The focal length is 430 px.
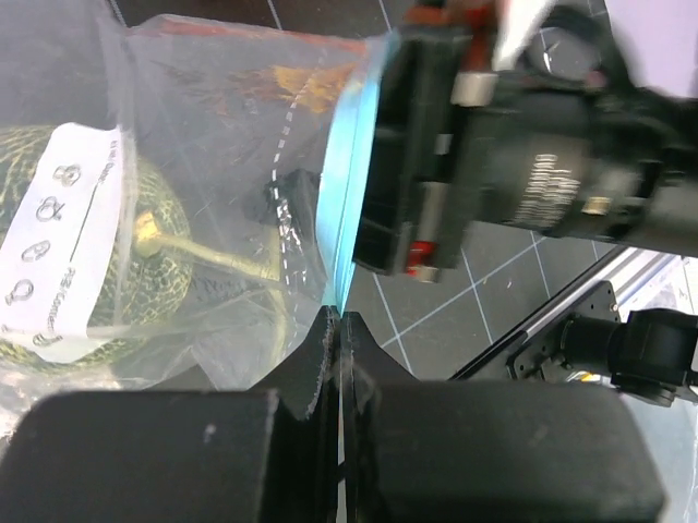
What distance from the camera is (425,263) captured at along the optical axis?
17.1 cm

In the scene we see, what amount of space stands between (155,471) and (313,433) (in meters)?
0.020

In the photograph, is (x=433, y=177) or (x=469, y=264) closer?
(x=433, y=177)

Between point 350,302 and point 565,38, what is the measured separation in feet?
1.360

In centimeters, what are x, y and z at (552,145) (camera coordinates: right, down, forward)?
(6.7, -3.9, 14.1)

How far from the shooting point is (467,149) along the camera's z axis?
13.4cm

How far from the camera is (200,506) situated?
0.096 feet

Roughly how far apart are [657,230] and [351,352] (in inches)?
4.81

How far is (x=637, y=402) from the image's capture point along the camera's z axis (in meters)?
0.589

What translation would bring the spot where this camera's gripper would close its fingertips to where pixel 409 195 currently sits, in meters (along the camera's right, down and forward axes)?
(0.024, -0.042, 0.001)

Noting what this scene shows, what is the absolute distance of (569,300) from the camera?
51.1 cm

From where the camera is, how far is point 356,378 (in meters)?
0.085

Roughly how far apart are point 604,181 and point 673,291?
0.651m

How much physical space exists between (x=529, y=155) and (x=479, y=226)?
31.2 centimetres

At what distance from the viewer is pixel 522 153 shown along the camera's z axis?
141mm

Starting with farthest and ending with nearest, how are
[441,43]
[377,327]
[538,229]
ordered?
[377,327]
[538,229]
[441,43]

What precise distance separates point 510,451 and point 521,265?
18.96 inches

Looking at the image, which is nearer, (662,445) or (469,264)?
(469,264)

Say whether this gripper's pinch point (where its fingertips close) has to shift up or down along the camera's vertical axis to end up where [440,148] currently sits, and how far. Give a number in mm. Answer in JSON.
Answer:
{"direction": "up", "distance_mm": 56}

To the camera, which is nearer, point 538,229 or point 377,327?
point 538,229

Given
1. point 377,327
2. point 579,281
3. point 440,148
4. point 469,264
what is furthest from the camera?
point 579,281

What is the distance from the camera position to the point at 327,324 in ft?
0.410

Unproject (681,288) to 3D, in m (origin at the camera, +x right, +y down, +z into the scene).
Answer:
(0.514, 0.038, 0.657)

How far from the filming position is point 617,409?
33 millimetres

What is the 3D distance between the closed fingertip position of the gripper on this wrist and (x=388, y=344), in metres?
0.252

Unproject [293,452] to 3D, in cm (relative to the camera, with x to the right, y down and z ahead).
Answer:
(-0.6, 2.1, 4.8)

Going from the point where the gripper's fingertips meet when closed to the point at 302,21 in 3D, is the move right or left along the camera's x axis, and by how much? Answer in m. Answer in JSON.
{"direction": "left", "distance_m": 0.035}
